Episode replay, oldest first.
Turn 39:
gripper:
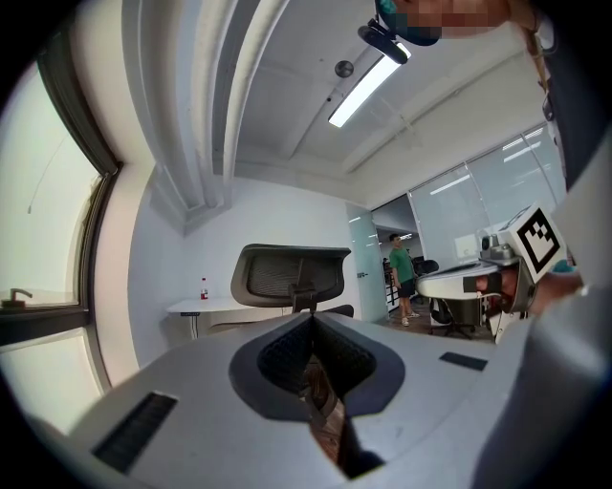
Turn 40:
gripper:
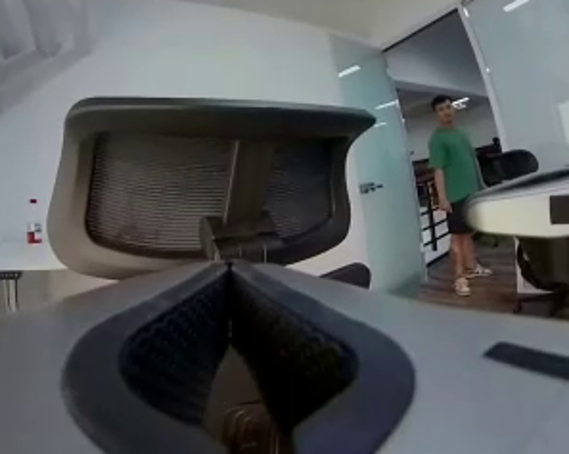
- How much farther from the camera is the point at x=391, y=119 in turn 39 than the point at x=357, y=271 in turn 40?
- 1.45m
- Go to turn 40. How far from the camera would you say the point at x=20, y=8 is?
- 0.69m
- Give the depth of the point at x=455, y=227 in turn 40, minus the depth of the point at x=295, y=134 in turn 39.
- 0.56m
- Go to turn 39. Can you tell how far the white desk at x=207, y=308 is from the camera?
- 0.88m
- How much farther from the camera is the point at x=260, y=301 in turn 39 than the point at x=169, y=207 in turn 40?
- 0.11m
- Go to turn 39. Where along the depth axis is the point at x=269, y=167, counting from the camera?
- 2.38m
